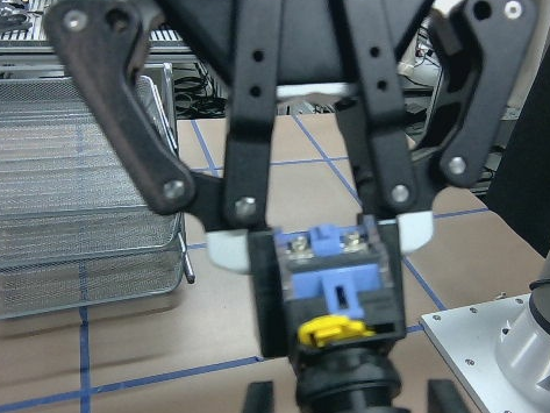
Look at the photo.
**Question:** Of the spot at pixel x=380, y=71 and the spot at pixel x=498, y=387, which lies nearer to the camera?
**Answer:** the spot at pixel x=380, y=71

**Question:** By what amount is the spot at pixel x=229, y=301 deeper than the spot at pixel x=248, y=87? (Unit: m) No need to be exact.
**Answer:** 0.60 m

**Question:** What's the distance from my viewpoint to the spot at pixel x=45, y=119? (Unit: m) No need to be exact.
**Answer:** 0.85 m

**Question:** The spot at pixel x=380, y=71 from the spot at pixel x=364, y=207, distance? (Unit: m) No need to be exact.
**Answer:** 0.04 m

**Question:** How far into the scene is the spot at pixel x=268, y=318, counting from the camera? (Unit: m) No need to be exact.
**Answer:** 0.15 m

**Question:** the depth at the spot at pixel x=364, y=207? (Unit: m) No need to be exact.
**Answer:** 0.16 m

